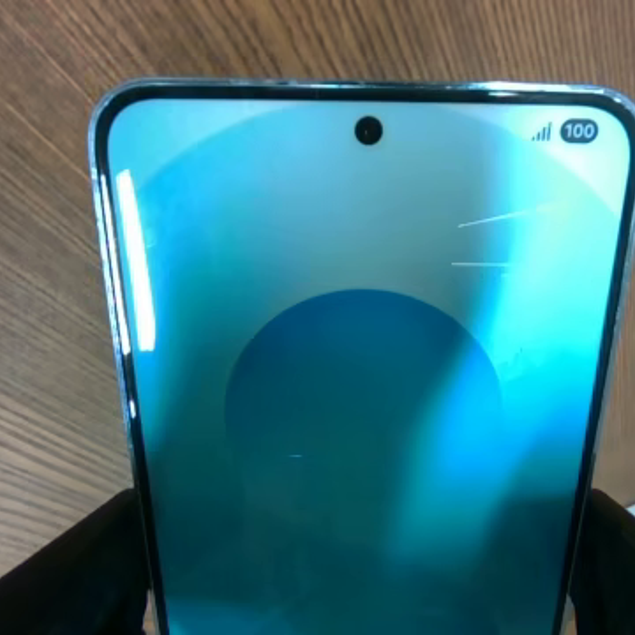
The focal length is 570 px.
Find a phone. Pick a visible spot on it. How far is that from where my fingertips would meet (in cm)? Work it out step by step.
Where the fingertips would meet: pixel (362, 521), depth ≈ 9.5 cm
Phone: pixel (369, 231), depth ≈ 7.5 cm
Ahead = object depth - fingertip depth = 7.5 - 9.5 = -2.0 cm
Right of the fingertips ≈ 0.1 cm
Down from the fingertips ≈ -4.5 cm
Straight-line distance = sqrt(ahead^2 + right^2 + down^2) = sqrt((-2.0)^2 + 0.1^2 + (-4.5)^2) = 4.9 cm
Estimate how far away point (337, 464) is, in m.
0.087
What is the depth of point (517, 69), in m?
0.157
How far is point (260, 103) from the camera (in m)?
0.070
